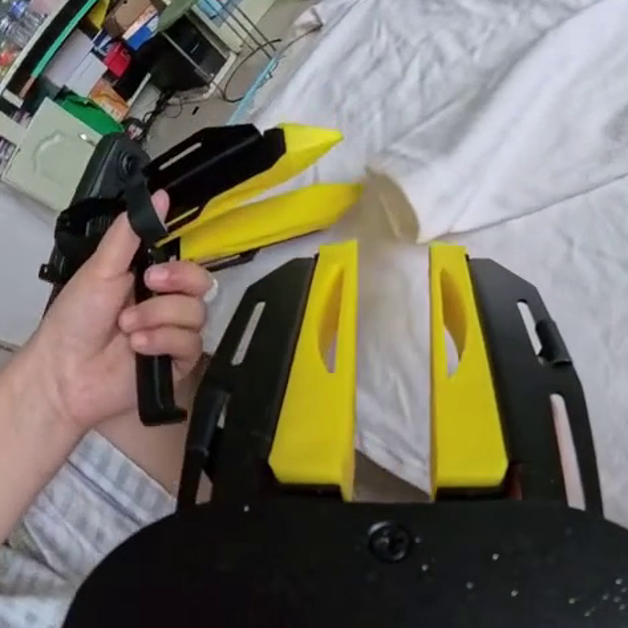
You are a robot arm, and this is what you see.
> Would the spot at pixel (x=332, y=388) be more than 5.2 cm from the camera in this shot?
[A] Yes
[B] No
[A] Yes
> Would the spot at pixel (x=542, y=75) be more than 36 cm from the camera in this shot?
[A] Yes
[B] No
[B] No
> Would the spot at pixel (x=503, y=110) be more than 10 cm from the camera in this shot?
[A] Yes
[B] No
[A] Yes
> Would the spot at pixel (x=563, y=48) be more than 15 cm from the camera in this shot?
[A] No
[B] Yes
[B] Yes
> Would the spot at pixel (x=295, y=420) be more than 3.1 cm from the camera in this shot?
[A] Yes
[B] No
[A] Yes
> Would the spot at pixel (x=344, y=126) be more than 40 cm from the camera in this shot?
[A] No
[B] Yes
[A] No
